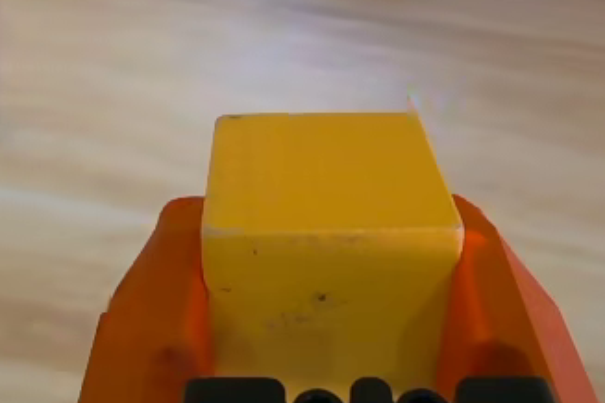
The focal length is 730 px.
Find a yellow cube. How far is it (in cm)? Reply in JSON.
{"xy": [332, 224], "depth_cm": 11.9}
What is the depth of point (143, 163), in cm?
28.2
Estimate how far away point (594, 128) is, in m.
0.258
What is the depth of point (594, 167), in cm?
26.5
